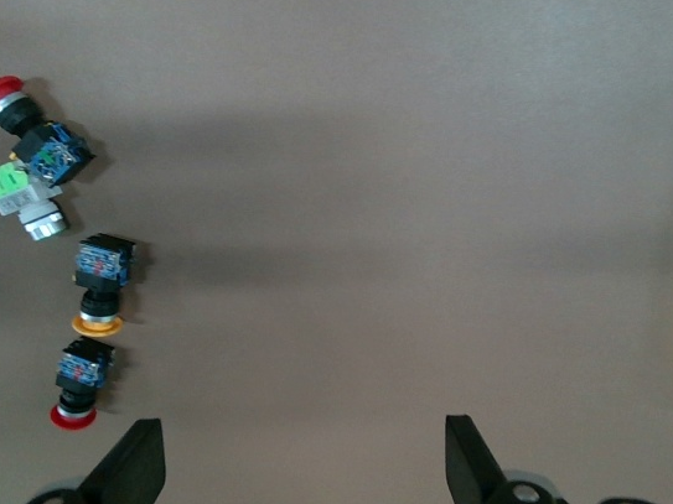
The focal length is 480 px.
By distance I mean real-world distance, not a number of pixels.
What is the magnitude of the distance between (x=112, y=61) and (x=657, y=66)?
381 millimetres

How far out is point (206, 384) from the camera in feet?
1.43

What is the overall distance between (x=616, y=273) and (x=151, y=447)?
1.160 ft

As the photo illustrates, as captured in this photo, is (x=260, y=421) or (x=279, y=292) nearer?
(x=279, y=292)

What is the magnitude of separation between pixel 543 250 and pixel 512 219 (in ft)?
0.12

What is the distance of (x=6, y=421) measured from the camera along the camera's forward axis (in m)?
0.47

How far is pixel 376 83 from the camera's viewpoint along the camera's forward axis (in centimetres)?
33.8

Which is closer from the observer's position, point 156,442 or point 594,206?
point 156,442

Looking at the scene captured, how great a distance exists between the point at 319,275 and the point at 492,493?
287mm

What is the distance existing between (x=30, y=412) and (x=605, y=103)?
570 mm

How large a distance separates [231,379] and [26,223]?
210mm

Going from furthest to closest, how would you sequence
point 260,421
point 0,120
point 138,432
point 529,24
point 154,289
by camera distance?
point 260,421
point 154,289
point 0,120
point 529,24
point 138,432

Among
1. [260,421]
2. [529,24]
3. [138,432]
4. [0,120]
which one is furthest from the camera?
[260,421]

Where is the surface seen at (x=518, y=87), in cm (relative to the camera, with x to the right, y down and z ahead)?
(12.6, -11.4, 33.0)

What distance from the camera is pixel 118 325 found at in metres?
0.41

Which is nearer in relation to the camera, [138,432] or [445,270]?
[138,432]

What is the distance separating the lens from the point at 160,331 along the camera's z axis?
0.42m

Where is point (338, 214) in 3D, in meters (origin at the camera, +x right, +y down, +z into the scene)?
(0.002, -0.029, 0.372)

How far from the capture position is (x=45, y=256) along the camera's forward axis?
0.41m

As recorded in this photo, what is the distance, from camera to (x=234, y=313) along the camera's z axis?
16.10 inches

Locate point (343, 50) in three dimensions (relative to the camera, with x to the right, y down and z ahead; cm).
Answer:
(0.5, -14.1, 33.3)

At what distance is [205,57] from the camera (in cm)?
34.3

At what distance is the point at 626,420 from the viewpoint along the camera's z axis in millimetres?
406
